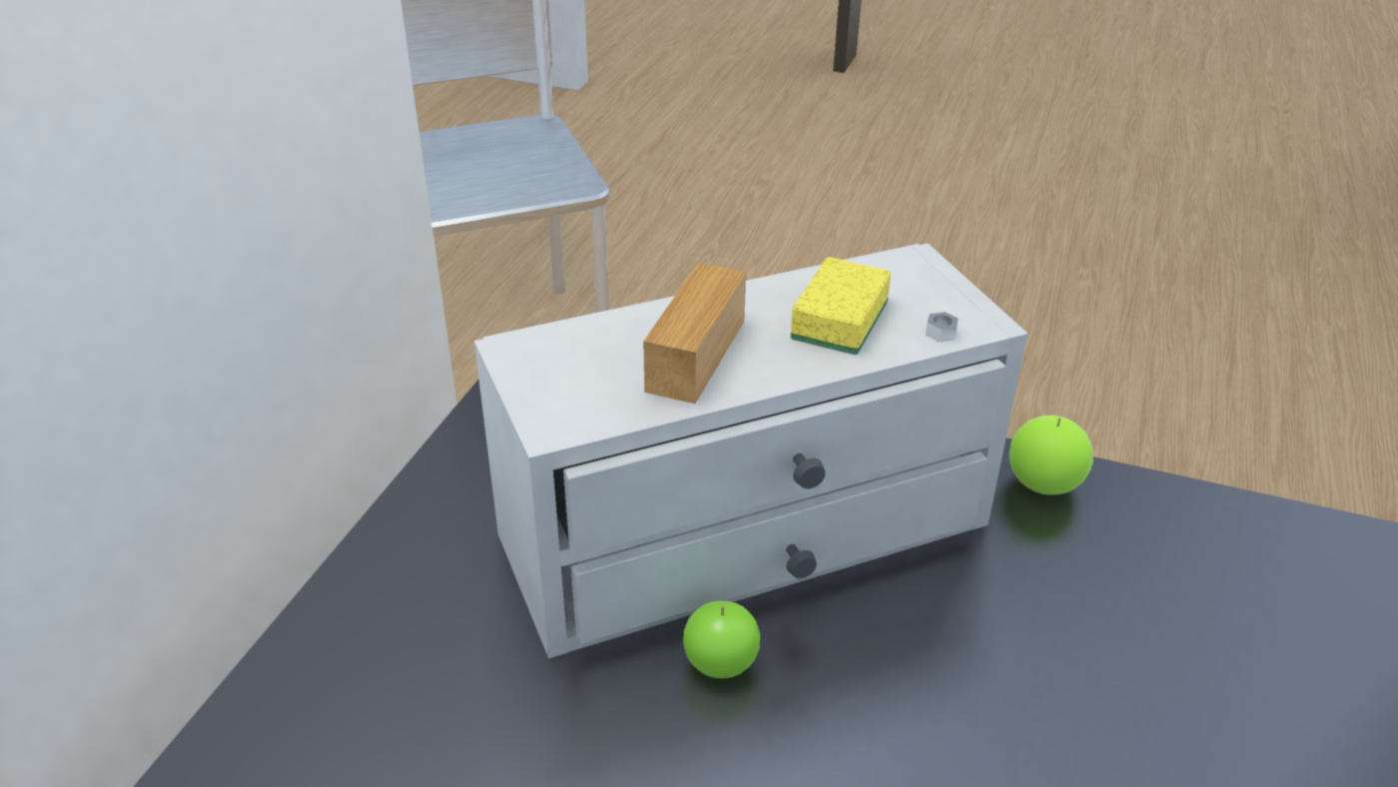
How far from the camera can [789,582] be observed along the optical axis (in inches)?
44.97

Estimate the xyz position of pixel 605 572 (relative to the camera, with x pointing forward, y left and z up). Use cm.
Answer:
(102.0, 7.8, -15.0)

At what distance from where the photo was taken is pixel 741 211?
332.7 cm

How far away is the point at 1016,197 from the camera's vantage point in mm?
3407

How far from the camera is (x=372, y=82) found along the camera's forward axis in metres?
1.263

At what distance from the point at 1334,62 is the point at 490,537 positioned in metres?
4.076

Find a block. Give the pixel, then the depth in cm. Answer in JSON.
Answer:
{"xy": [694, 333], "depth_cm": 97.8}

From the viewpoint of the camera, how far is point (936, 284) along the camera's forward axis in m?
1.138

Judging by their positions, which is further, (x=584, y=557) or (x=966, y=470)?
(x=966, y=470)

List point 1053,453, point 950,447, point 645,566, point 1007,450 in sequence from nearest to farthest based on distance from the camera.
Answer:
point 645,566, point 950,447, point 1053,453, point 1007,450

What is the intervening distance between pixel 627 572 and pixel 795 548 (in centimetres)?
15.8

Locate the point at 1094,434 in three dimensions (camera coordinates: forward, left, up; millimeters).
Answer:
(2565, -835, -87)

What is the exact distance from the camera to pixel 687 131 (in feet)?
12.226

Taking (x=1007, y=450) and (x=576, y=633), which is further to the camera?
(x=1007, y=450)

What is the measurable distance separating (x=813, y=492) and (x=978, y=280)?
2.093m

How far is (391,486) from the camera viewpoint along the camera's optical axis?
1249 mm

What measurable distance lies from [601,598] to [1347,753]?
628mm

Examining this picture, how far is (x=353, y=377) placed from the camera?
53.11 inches
